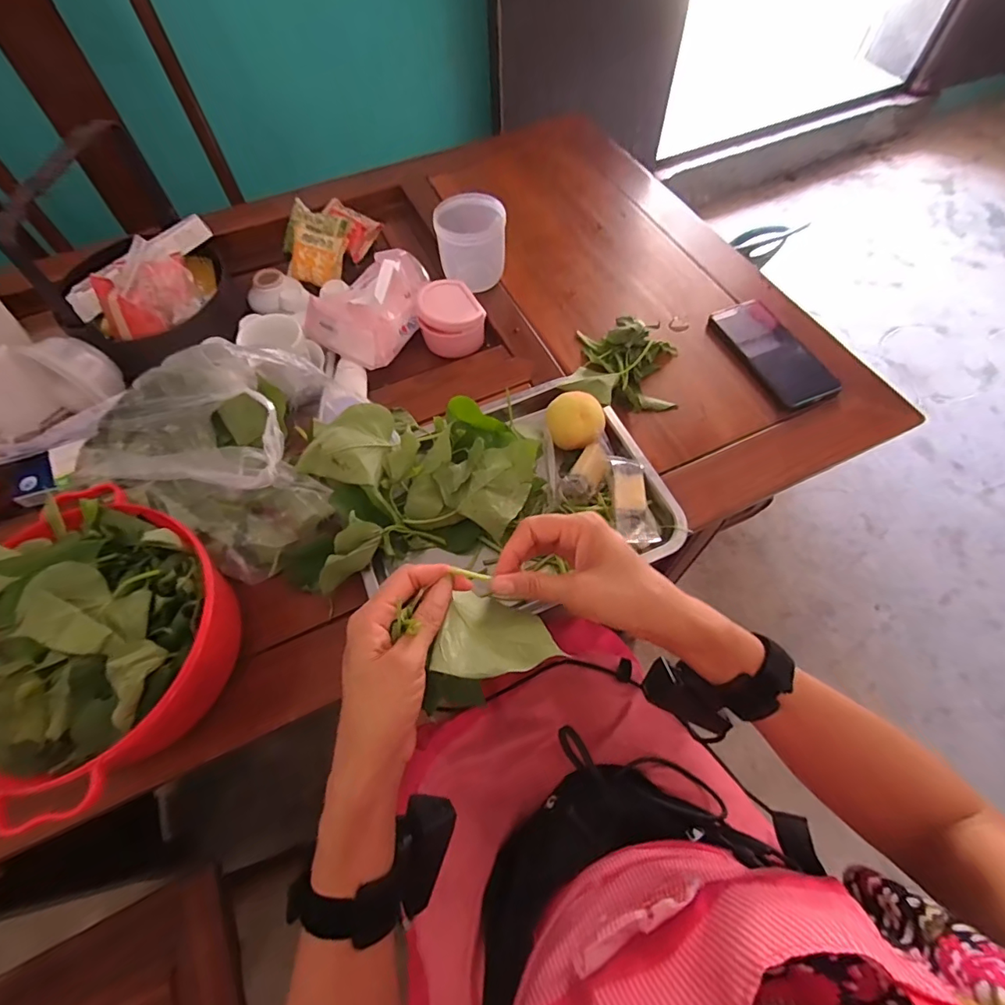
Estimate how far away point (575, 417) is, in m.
0.511
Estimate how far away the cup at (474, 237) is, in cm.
65.2
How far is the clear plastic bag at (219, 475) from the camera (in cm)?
49.0
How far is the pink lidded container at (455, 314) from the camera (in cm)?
65.7
